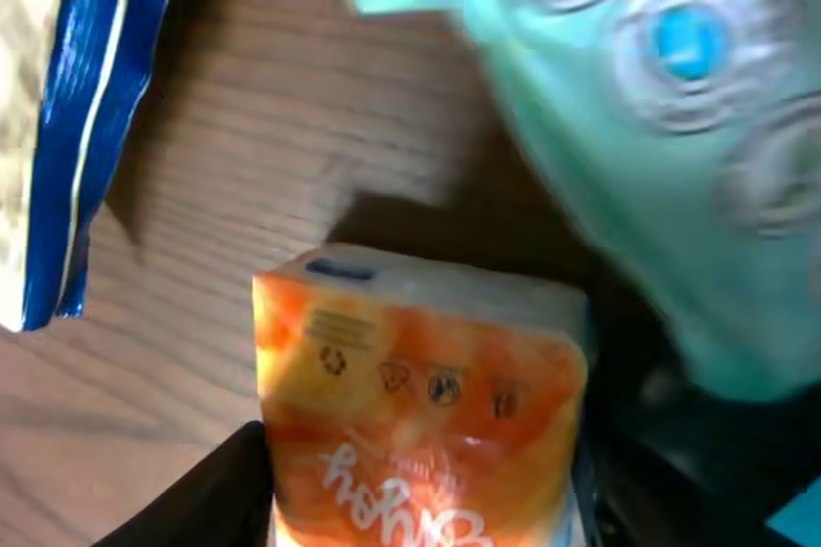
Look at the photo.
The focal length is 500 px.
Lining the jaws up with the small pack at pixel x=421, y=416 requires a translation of 2 mm to the right and 22 mm up.
